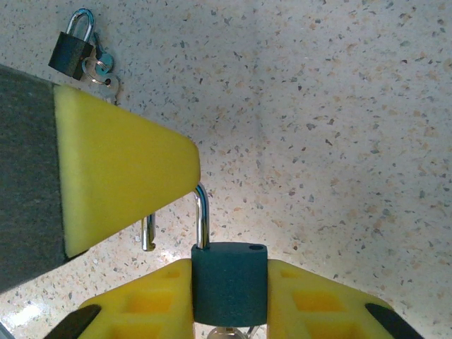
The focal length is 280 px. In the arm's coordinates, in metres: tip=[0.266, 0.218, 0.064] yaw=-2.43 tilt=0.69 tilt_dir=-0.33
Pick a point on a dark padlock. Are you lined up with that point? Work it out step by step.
Dark padlock: pixel (229, 283)
Spot straight below the gripper: (231, 275)
Gap right in the picture: about 0.004 m
Gap up in the picture: about 0.000 m
Picture right, in the arm's axes = (cos(yaw), sin(yaw)) = (cos(-2.43), sin(-2.43)) = (-0.757, -0.653)
Picture up, in the arm's axes = (-sin(yaw), cos(yaw)) = (0.653, -0.757)
Move = gap right * picture right + gap up * picture up = 0.004 * (-0.757, -0.653) + 0.000 * (0.653, -0.757) = (-0.003, -0.003) m
Target = tip + move = (0.266, 0.218) + (-0.003, -0.003) = (0.263, 0.215) m
Distance to move = sqrt((-0.003)^2 + (-0.003)^2) = 0.004 m
Lined up (within 0.02 m)? 0.004 < 0.02, so yes
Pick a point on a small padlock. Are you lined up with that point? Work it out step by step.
Small padlock: pixel (68, 53)
Spot straight below the gripper: (231, 275)
Gap right in the picture: about -0.143 m
Gap up in the picture: about 0.135 m
Picture right, in the arm's axes = (cos(yaw), sin(yaw)) = (cos(-2.43), sin(-2.43)) = (-0.757, -0.653)
Picture up, in the arm's axes = (-sin(yaw), cos(yaw)) = (0.653, -0.757)
Move = gap right * picture right + gap up * picture up = -0.143 * (-0.757, -0.653) + 0.135 * (0.653, -0.757) = (0.196, -0.009) m
Target = tip + move = (0.266, 0.218) + (0.196, -0.009) = (0.462, 0.209) m
Distance to move = sqrt(0.196^2 + (-0.009)^2) = 0.196 m
Lined up (within 0.02 m)? 0.196 >= 0.02, so no
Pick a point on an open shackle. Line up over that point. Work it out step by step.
Open shackle: pixel (203, 215)
Spot straight below the gripper: (231, 275)
Gap right in the picture: about -0.006 m
Gap up in the picture: about 0.019 m
Picture right, in the arm's axes = (cos(yaw), sin(yaw)) = (cos(-2.43), sin(-2.43)) = (-0.757, -0.653)
Picture up, in the arm's axes = (-sin(yaw), cos(yaw)) = (0.653, -0.757)
Move = gap right * picture right + gap up * picture up = -0.006 * (-0.757, -0.653) + 0.019 * (0.653, -0.757) = (0.017, -0.010) m
Target = tip + move = (0.266, 0.218) + (0.017, -0.010) = (0.283, 0.208) m
Distance to move = sqrt(0.017^2 + (-0.010)^2) = 0.01972 m
Already lined up (within 0.02 m)? 0.01972 < 0.02, so yes
